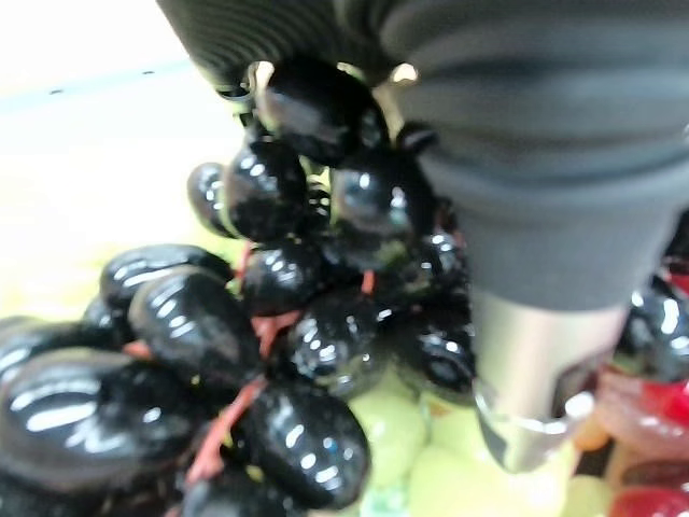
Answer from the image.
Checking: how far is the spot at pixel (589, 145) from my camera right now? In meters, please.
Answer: 0.041 m
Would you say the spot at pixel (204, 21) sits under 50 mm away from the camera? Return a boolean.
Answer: false
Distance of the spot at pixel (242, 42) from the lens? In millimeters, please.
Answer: 70 mm
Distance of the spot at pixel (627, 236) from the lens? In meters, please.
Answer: 0.046 m
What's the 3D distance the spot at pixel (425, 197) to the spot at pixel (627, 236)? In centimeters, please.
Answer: 3.4 cm
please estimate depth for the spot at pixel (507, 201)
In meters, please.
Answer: 0.048 m
